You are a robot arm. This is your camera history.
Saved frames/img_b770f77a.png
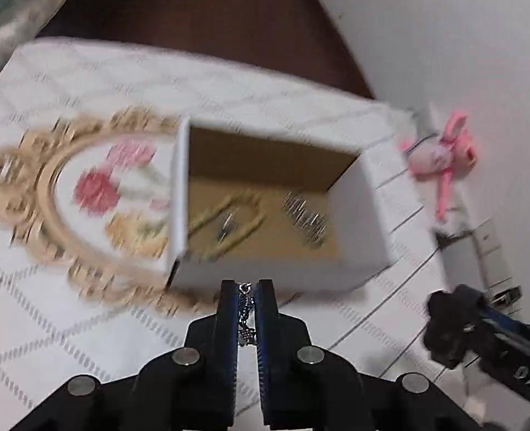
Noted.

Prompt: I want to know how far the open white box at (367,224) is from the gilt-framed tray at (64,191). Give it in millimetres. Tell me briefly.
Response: My estimate is 276 mm.

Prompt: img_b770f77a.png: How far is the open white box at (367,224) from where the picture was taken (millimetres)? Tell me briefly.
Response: It's about 305 mm away.

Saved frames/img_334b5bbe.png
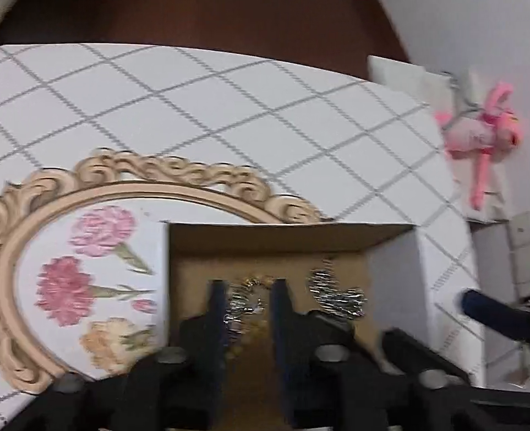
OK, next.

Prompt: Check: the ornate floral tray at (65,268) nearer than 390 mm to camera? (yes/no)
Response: yes

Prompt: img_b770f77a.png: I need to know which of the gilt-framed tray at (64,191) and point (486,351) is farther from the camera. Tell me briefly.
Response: It's the gilt-framed tray at (64,191).

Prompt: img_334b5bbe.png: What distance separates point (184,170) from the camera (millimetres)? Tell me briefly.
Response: Somewhere near 259 mm.

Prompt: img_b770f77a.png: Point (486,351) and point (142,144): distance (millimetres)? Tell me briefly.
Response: It's about 329 mm.

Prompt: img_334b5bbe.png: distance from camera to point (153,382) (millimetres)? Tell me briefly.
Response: 68 mm, roughly.

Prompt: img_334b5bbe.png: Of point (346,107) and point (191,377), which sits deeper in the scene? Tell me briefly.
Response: Farther: point (346,107)

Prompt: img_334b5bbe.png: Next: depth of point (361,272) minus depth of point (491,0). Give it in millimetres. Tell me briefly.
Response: My estimate is -365 mm.

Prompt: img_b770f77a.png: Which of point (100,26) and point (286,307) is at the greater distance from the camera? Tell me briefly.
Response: Point (100,26) is further.

